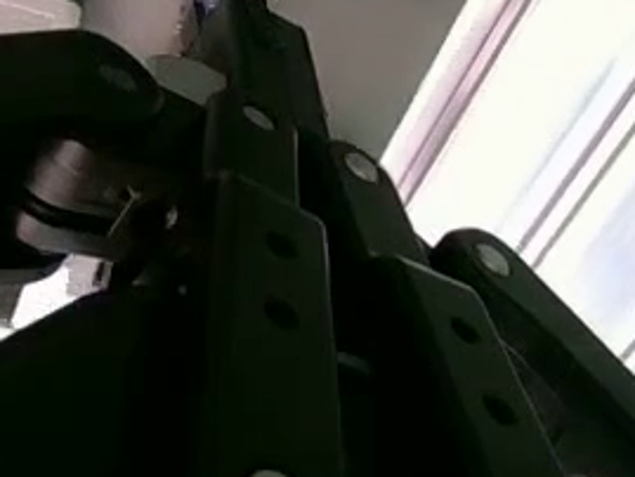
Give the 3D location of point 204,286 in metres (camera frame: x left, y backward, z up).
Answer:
(0.011, -0.088, -0.004)

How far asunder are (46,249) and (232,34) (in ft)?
0.170

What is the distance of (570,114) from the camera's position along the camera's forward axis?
0.215 metres

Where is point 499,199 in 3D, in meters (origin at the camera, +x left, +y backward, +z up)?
(-0.042, -0.228, 0.010)

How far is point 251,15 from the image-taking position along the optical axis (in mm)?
150

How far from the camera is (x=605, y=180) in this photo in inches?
8.96

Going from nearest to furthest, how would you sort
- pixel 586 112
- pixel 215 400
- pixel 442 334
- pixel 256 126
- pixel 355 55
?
pixel 215 400
pixel 442 334
pixel 256 126
pixel 355 55
pixel 586 112

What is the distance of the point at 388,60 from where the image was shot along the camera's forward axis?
19.5cm

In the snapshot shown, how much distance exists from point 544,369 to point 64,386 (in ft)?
0.209

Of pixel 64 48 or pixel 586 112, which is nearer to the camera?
pixel 64 48

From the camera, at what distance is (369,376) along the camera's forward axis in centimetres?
10.1

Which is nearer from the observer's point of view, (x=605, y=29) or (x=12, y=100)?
(x=12, y=100)

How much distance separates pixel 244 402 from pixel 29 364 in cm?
1.8

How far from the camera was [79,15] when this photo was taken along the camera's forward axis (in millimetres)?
170

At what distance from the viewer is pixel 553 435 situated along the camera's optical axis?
0.118 m

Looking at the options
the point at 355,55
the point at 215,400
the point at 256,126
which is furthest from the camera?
the point at 355,55

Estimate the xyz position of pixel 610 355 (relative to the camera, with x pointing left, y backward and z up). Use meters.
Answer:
(-0.035, -0.123, -0.014)

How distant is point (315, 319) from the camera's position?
0.296 ft

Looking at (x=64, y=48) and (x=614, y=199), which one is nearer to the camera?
(x=64, y=48)

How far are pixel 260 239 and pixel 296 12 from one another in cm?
10.0

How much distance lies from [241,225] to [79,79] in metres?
0.030

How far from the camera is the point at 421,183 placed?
0.222 meters

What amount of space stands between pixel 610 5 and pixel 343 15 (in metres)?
0.056
